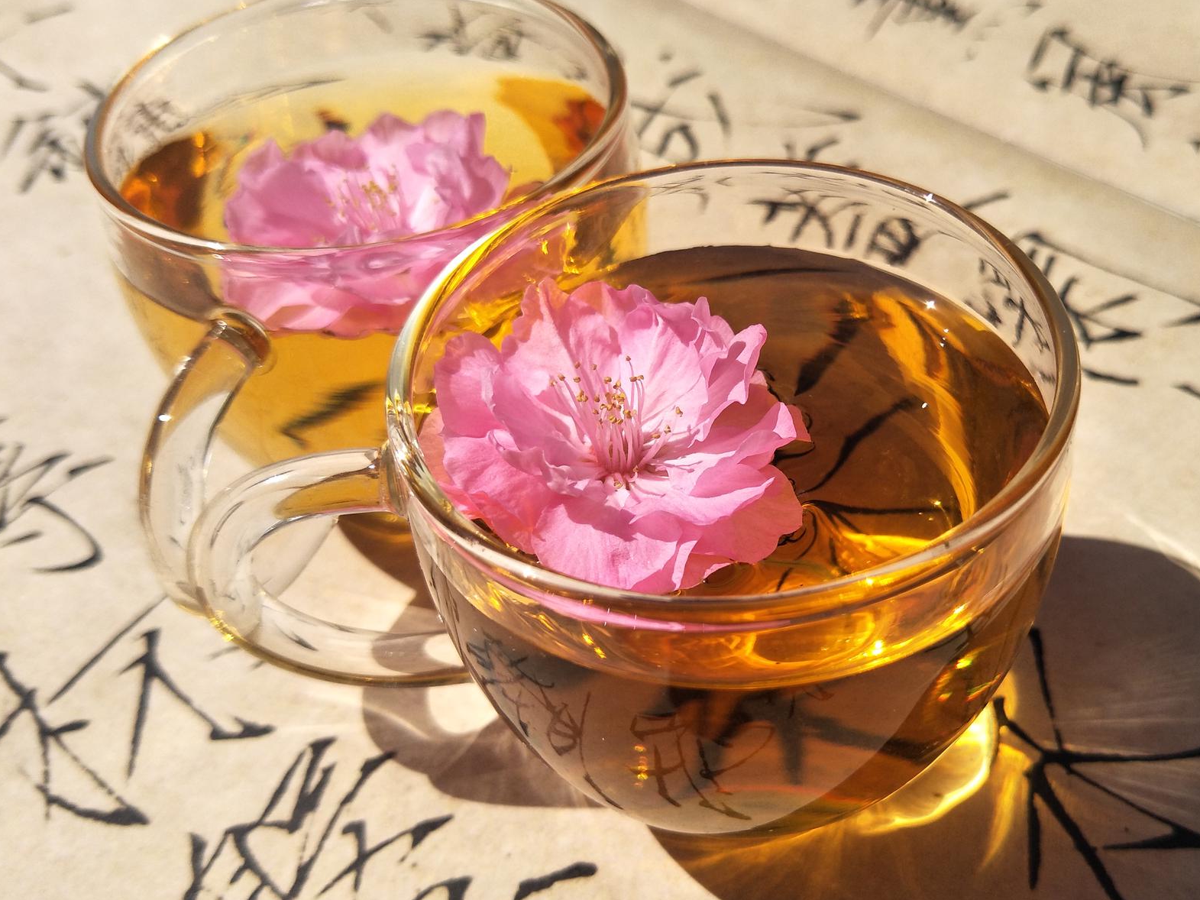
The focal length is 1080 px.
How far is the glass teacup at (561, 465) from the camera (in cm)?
14.8
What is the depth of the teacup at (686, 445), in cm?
14.8
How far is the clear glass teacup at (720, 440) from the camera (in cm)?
14.8
